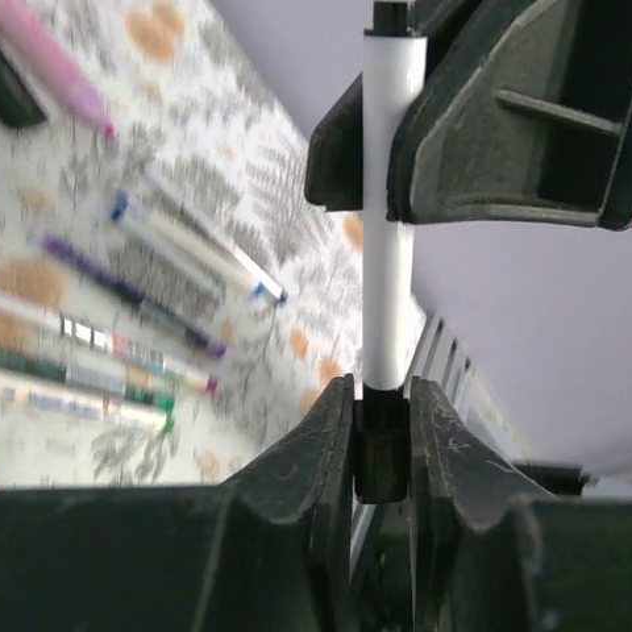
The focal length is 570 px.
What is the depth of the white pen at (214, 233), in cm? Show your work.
Physical size ≈ 12.8 cm
Edges: (144, 165), (282, 300)
Size in the image = √((282 − 144)² + (300 − 165)²) = 193 px
Distance from the camera = focal length × physical size ÷ size in the image = 570 × 12.8 ÷ 193 = 37.8 cm
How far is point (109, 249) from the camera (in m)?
0.316
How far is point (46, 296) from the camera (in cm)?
27.5
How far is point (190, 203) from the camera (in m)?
0.378
